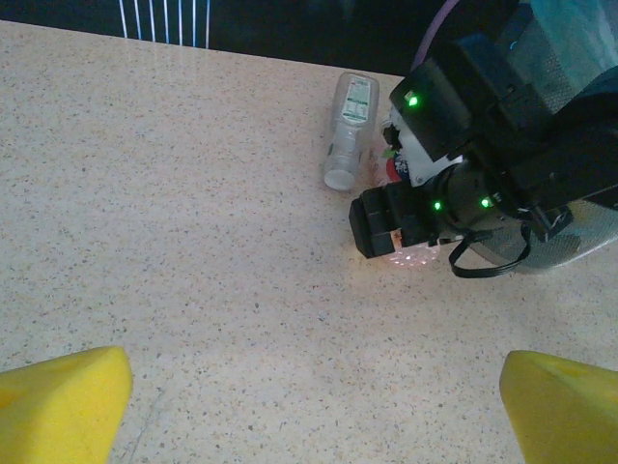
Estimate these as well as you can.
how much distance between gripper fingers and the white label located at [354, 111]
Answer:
41.5 cm
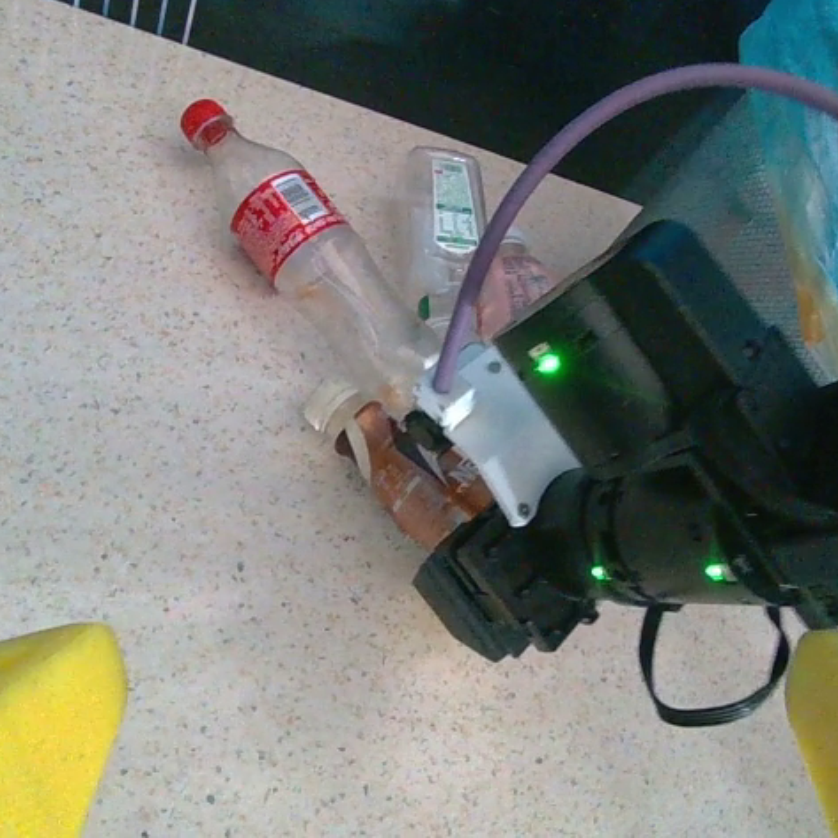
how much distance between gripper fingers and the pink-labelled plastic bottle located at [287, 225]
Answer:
35.5 cm
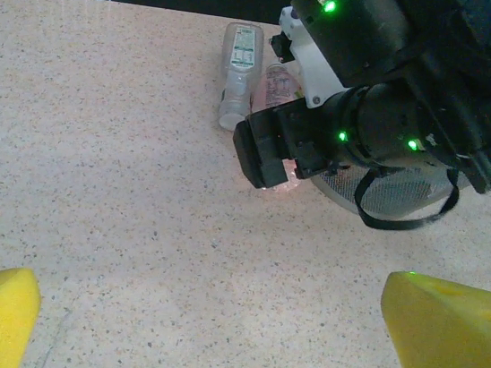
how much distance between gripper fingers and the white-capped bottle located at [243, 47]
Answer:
43.7 cm
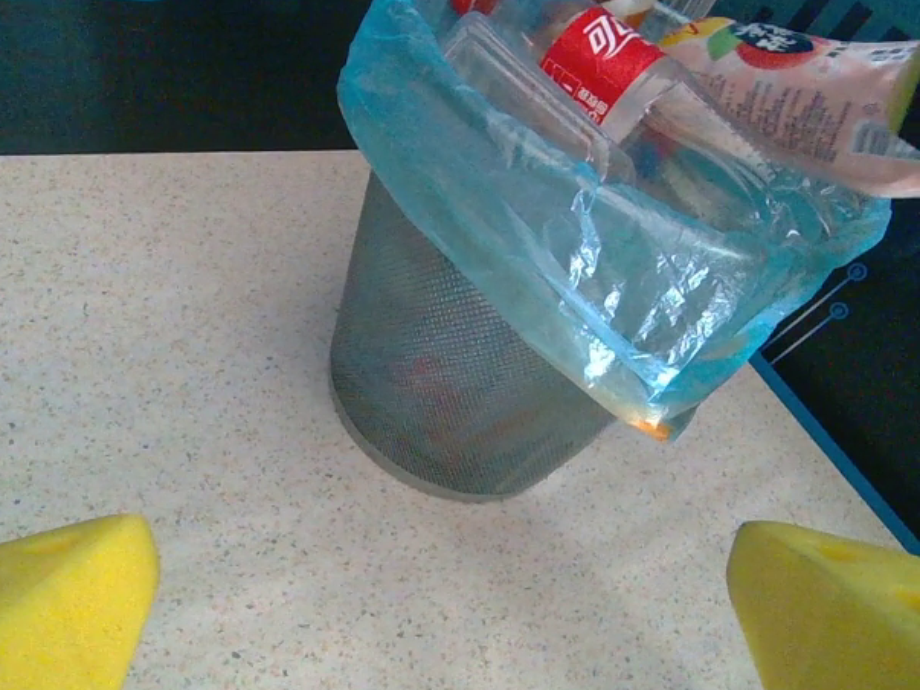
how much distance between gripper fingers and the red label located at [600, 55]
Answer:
27.1 cm
